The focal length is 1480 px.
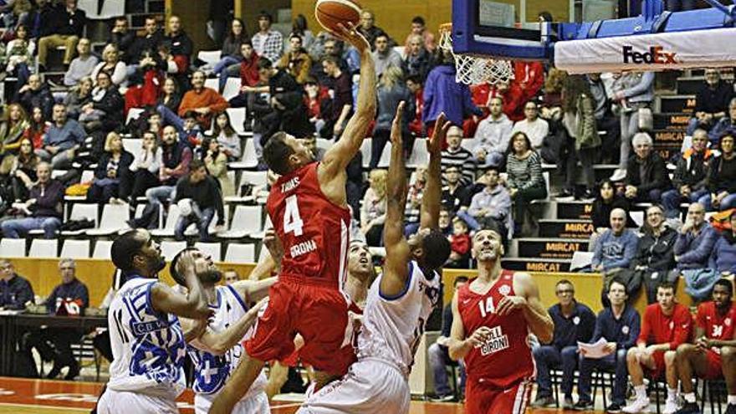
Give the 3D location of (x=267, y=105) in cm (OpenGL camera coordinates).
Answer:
(-134, 134, -1961)

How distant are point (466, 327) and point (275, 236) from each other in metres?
1.51

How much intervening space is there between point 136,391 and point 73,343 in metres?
10.3

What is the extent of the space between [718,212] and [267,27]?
27.6 feet

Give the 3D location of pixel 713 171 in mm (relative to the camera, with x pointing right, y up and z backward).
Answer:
(3568, 372, -15305)

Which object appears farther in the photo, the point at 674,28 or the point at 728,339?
the point at 728,339

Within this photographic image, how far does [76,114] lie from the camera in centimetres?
2175

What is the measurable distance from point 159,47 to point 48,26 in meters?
3.12

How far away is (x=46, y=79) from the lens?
23.8 meters

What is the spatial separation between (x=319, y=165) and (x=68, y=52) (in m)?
17.0

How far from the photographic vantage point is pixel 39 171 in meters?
20.2

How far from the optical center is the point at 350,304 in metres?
7.42

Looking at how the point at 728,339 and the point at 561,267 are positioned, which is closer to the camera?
the point at 728,339

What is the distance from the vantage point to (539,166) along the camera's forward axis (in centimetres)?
1669

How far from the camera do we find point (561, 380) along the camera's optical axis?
14898mm

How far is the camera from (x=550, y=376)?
1451 centimetres

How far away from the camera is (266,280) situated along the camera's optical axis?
337 inches

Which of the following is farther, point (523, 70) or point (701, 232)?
point (523, 70)

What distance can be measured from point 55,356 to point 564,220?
610cm

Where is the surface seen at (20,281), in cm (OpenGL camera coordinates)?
(-418, -90, -1781)

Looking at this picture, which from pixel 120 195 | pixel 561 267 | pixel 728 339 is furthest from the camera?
pixel 120 195

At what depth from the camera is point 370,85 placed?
7.25 m

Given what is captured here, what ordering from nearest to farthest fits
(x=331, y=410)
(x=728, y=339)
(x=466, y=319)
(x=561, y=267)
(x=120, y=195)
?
(x=331, y=410), (x=466, y=319), (x=728, y=339), (x=561, y=267), (x=120, y=195)
